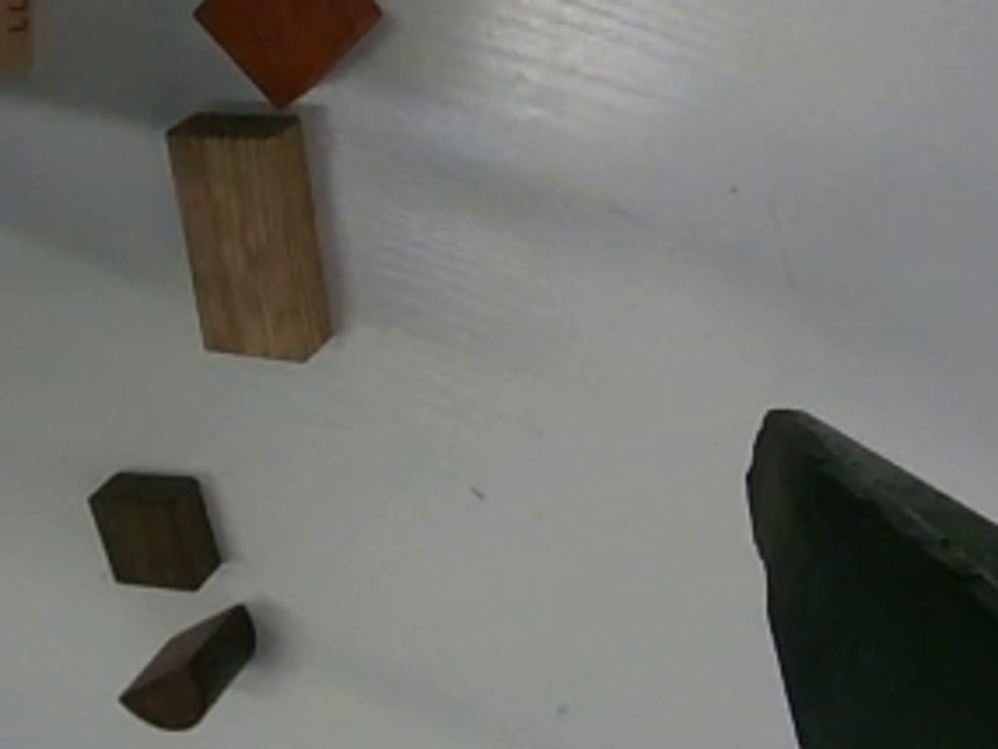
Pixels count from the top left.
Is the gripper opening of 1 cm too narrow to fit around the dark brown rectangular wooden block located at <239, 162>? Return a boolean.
true
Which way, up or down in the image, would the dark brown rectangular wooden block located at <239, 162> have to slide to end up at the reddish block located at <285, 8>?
up
